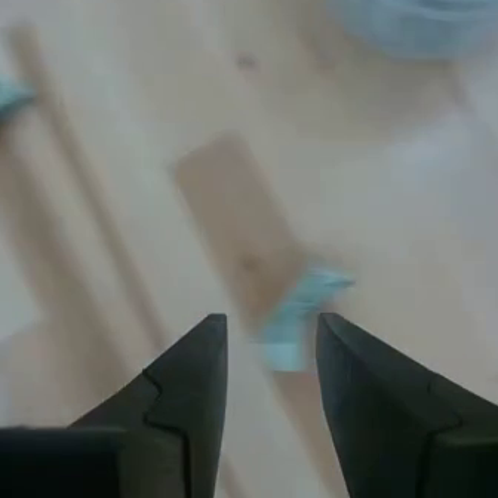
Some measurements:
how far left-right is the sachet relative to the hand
right: 2.1 cm
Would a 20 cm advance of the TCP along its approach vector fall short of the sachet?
nope
